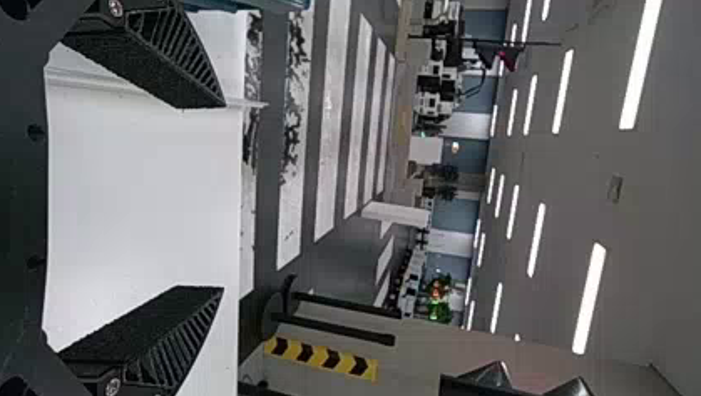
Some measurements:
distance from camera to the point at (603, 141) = 154.4 inches
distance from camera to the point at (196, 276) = 20.8 inches
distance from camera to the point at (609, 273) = 133.2 inches
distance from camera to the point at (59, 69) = 11.8 inches
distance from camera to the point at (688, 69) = 104.0 inches
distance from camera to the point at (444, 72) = 358.0 inches
